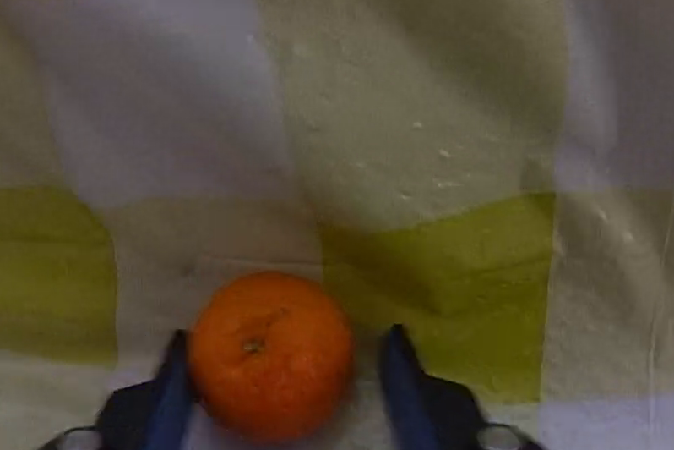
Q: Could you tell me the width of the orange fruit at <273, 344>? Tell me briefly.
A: To grasp the orange fruit at <273, 344>, the gripper must open about 0.034 meters.
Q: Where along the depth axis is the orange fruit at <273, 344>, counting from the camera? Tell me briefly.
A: The range from the camera to the orange fruit at <273, 344> is 0.099 meters.
